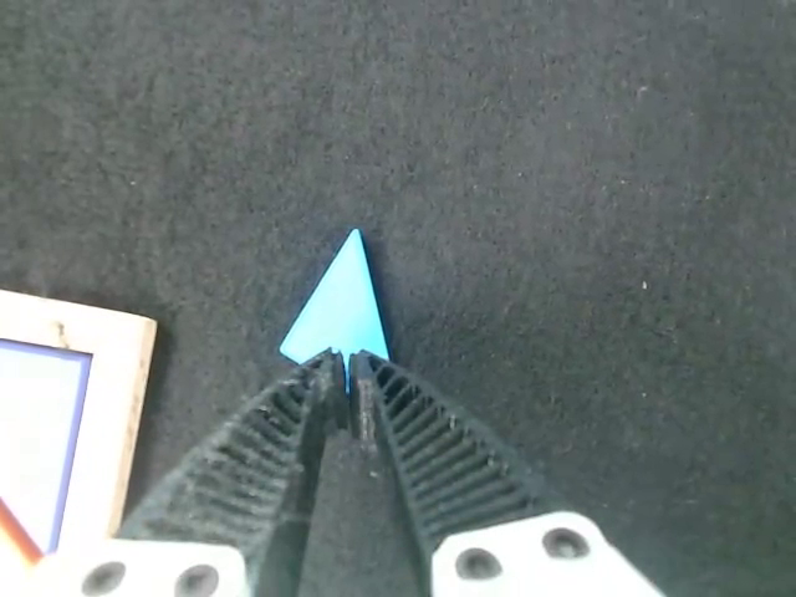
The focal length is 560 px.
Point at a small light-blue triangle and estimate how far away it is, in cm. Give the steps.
Position in the image: (342, 305)
Edge pixels: (315, 289), (383, 332)
Span in pixels = sqrt((383 - 315)**2 + (332 - 289)**2) = 80 px
True span ~ 2.0 cm
Distance from the camera = focal length * true span / span in pixels = 560 * 2.0 / 80 = 14.0 cm
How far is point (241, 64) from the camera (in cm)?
14.2
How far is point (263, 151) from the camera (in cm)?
14.3
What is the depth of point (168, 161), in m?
0.141
